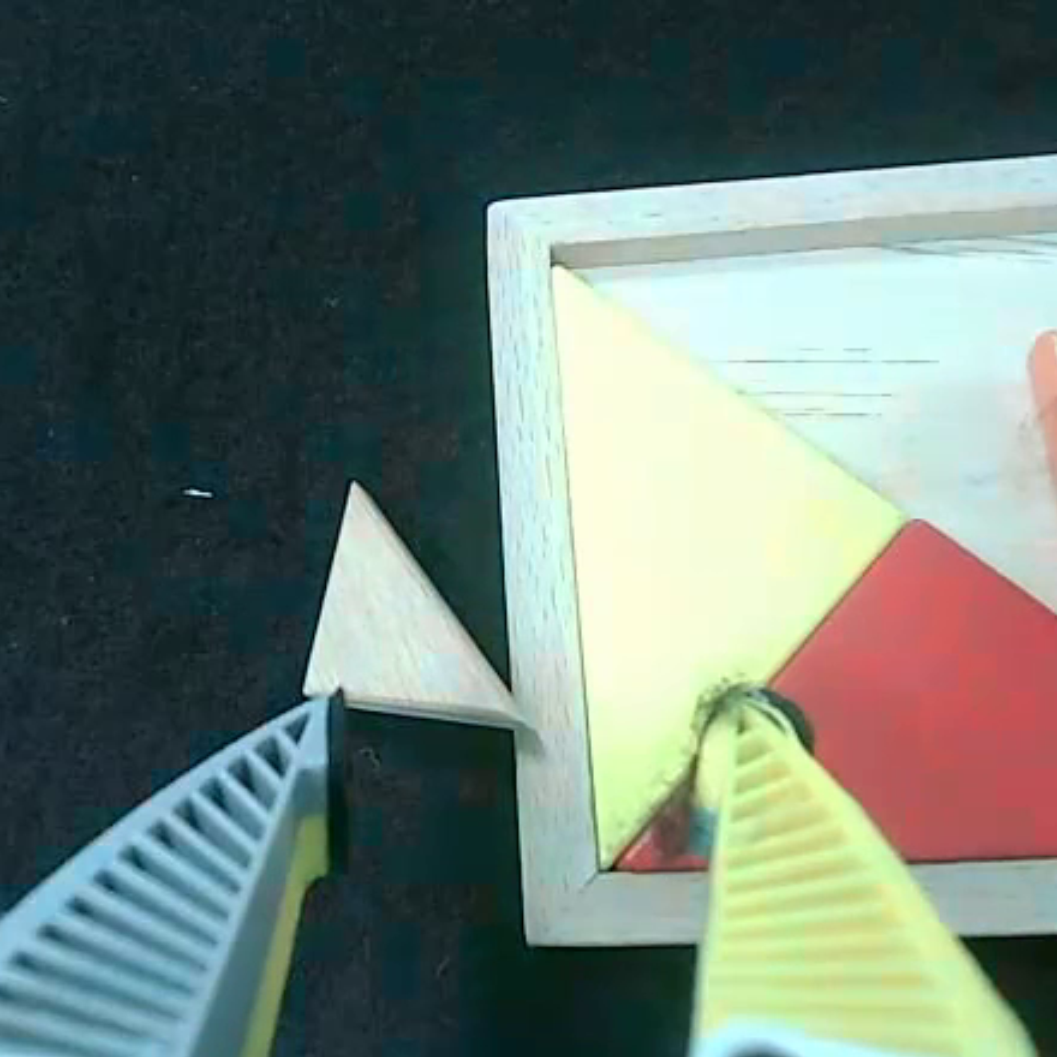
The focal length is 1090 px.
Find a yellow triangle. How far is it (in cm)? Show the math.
Pixel: (721, 534)
Edges: (575, 568), (886, 543)
Span in the image = √((886 - 575)² + (568 - 543)²) = 312 px
Physical span ≈ 4.5 cm
Distance = focal length × physical span / span in the image = 1090 × 4.5 / 312 = 15.7 cm
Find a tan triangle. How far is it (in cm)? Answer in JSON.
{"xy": [390, 642], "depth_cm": 15.7}
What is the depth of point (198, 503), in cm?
17.7
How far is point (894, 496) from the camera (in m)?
0.16
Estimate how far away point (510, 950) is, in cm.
14.9
